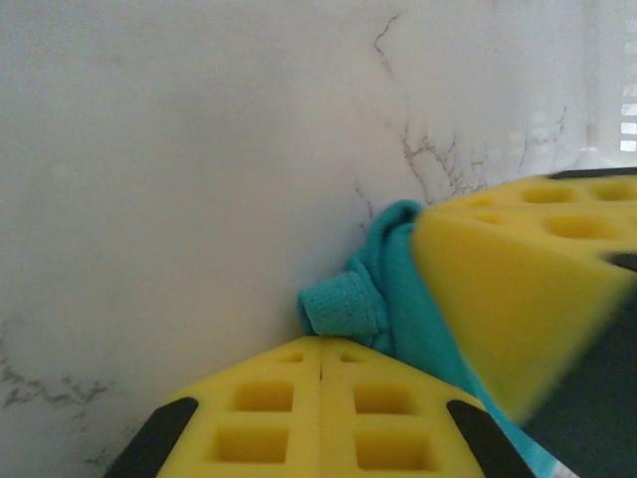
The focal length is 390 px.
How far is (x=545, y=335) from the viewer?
2.43 inches

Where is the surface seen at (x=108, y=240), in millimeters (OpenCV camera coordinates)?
(-33, 1, 62)

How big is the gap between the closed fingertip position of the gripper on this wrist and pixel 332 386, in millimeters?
26

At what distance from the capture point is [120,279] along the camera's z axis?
6.4cm

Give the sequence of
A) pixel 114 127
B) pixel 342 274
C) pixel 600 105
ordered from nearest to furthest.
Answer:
1. pixel 114 127
2. pixel 342 274
3. pixel 600 105

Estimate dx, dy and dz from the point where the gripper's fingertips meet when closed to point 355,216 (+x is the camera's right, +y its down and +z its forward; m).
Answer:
(0.009, -0.035, 0.006)

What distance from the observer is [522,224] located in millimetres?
72

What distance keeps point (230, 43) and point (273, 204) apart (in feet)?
0.104

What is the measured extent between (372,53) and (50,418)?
10.0 centimetres

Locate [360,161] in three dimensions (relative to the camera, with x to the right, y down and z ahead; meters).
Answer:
(0.011, -0.019, 0.100)

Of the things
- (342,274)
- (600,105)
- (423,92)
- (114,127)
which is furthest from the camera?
(600,105)

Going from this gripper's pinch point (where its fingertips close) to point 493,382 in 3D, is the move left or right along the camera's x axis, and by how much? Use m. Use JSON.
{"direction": "right", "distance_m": 0.031}

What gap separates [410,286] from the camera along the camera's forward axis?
0.273 ft

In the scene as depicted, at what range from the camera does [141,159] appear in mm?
64

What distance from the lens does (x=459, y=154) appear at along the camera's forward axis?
134 mm

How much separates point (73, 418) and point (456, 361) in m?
0.068

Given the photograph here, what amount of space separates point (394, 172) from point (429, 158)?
0.72 inches

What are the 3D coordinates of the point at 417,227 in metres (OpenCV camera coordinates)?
(0.022, -0.002, 0.084)

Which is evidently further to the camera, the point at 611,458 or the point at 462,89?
the point at 462,89

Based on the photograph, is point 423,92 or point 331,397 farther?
point 423,92

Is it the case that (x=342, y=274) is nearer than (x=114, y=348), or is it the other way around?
(x=114, y=348)

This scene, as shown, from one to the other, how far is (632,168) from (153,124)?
104 millimetres

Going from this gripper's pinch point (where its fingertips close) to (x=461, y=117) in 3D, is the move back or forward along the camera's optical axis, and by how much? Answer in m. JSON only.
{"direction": "forward", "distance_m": 0.036}

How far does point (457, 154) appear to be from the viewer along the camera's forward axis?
5.22 inches

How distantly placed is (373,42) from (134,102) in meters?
0.062

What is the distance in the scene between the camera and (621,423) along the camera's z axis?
60 millimetres

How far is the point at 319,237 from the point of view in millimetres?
93
